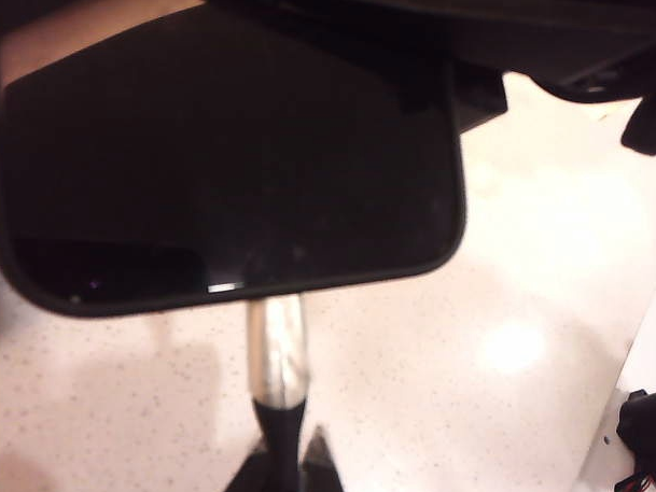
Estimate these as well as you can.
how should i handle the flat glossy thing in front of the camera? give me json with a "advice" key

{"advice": "hold it gently by the edges and avoid pressing on or scratching the shiny face"}

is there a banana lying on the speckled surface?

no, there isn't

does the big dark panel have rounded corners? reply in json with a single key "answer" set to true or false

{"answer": true}

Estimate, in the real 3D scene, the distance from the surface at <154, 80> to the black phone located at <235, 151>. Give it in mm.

15 millimetres

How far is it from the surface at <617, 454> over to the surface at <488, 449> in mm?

197 millimetres

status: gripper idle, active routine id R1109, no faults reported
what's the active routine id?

R1109

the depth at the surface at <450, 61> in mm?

94 millimetres

